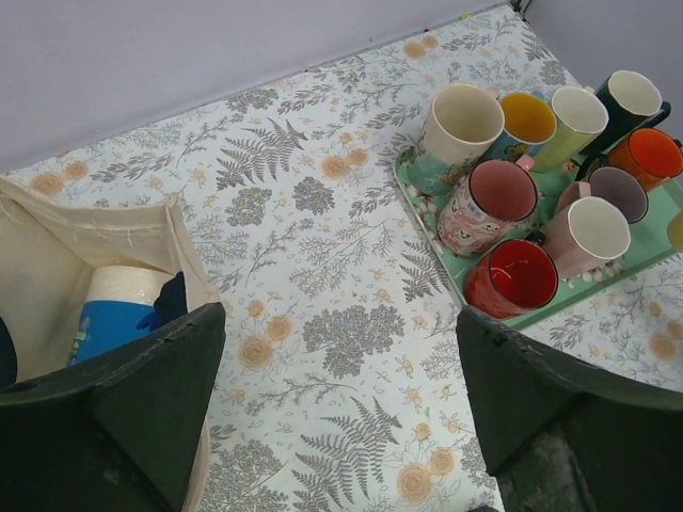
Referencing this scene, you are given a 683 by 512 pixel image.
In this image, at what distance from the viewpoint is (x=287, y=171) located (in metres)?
0.60

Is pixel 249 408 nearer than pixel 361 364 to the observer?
Yes

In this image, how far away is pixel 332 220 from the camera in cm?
58.3

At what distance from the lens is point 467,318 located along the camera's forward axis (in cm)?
13.5

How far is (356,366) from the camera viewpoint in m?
0.51

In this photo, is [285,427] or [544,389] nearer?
[544,389]

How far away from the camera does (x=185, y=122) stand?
609mm

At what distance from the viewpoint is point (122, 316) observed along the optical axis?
0.39m

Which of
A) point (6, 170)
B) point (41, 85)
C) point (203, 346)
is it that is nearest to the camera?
point (203, 346)

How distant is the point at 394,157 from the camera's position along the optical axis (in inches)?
25.09

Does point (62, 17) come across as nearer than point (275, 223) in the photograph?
Yes

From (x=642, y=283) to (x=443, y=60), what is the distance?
487 millimetres

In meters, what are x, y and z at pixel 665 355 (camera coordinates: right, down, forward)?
(0.453, 0.135, 0.579)

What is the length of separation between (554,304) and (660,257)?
21.2cm

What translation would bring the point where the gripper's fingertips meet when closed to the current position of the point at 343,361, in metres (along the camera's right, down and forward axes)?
(0.002, 0.106, 0.365)

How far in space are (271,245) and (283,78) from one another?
0.29 m

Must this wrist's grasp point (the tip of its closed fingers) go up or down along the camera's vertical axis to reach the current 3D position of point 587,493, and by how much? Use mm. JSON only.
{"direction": "down", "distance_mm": 21}

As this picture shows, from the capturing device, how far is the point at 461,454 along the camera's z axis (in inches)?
19.39

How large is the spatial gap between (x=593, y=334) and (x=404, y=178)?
34.5 centimetres

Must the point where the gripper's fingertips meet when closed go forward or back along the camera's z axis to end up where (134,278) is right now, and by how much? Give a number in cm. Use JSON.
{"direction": "forward", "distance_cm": 26.0}

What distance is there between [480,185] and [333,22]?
35.1 cm

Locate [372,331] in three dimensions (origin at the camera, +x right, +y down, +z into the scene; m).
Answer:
(0.038, 0.091, 0.533)

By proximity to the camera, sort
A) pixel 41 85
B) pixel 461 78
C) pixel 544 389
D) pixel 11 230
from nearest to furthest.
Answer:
pixel 544 389 → pixel 11 230 → pixel 41 85 → pixel 461 78

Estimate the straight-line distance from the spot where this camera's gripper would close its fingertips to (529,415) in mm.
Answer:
75

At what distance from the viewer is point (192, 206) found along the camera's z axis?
562 millimetres

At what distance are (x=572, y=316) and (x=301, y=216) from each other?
1.330 feet

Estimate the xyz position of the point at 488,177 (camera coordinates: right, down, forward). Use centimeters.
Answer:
(17.6, -10.0, 50.4)
